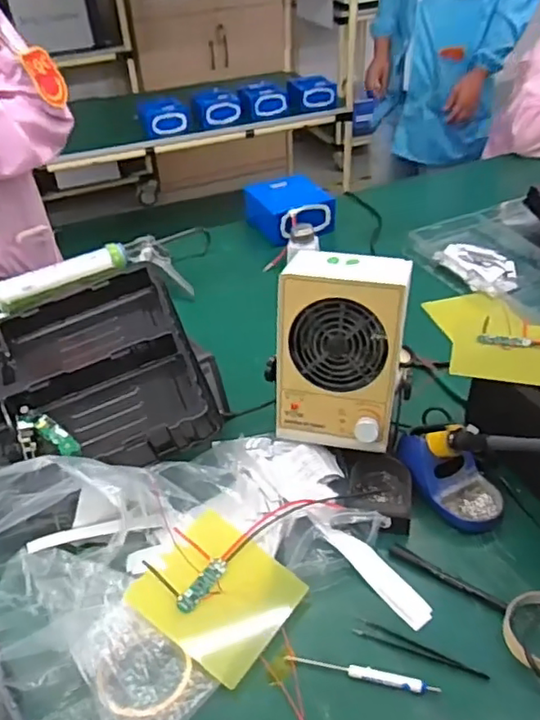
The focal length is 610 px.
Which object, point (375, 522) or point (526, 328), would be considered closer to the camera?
point (375, 522)

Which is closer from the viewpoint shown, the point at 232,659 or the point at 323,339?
the point at 232,659

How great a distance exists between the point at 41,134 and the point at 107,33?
64.60 inches

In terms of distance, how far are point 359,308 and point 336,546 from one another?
26.3 cm

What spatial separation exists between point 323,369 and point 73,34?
224.4 cm

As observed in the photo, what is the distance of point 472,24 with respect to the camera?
1.650m

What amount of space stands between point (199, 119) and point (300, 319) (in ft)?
5.029

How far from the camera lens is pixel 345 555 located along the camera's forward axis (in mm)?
645

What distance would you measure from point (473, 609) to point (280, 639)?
0.657 feet

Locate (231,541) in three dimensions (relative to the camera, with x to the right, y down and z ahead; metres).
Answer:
(-0.041, 0.191, 0.621)

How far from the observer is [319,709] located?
0.522 metres

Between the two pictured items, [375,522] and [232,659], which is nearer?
[232,659]

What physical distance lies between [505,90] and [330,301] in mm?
1364

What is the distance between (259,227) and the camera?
4.186ft

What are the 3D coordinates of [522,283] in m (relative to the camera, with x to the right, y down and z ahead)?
(0.432, -0.126, 1.059)

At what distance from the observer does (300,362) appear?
0.709 metres

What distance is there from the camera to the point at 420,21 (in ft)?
5.656

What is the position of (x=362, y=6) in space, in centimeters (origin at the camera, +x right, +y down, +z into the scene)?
(36.4, -135.2, 256.6)

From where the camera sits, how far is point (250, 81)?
7.151ft

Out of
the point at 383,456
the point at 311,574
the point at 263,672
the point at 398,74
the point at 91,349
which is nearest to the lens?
the point at 263,672

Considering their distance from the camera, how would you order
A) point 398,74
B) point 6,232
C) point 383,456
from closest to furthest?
point 383,456, point 6,232, point 398,74

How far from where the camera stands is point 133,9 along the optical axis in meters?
2.528

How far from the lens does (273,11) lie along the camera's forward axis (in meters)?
2.412
